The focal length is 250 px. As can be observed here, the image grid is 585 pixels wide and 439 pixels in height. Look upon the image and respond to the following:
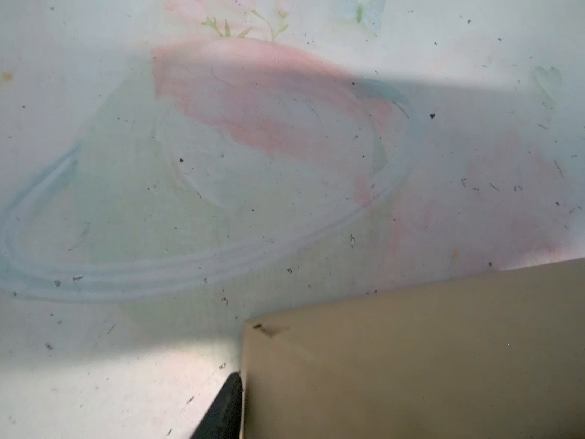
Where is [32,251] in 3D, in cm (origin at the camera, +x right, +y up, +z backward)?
(-13.7, -1.6, -12.5)

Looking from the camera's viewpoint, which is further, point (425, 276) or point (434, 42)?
point (434, 42)

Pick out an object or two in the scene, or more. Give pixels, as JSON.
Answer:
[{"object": "paper box", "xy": [437, 360]}]

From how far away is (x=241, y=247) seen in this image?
0.151 metres

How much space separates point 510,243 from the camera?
20.6cm

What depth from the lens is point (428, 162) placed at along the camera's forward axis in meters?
0.200

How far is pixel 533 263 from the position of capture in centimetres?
20.9

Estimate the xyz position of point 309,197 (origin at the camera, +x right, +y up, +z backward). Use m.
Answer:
(0.011, 0.013, -0.169)

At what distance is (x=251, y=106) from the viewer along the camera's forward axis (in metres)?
0.171

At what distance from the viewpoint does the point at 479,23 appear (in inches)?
9.54

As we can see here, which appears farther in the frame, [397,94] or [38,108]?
[397,94]

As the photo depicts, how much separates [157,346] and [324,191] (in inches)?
5.30

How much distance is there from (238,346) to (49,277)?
106 millimetres

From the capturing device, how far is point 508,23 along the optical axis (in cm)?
25.2

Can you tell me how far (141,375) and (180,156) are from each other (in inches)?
4.67

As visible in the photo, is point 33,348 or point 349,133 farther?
point 349,133

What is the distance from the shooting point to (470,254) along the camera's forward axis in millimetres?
194

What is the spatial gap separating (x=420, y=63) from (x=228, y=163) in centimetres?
17.9
